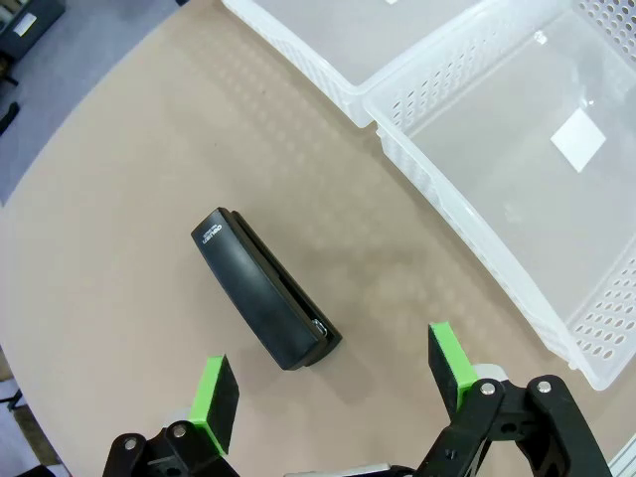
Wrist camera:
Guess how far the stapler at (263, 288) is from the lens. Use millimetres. Maybe 205 millimetres.
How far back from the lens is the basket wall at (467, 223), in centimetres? The camera is 16.8 centimetres from the basket wall at (467, 223).
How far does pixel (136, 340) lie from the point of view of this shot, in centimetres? Pixel (136, 340) sits about 26.3 centimetres away.
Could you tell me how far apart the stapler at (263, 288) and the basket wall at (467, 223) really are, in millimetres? It's about 117 millimetres.
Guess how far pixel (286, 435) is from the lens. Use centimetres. Maybe 23.8 centimetres.
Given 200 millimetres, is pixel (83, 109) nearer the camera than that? nope
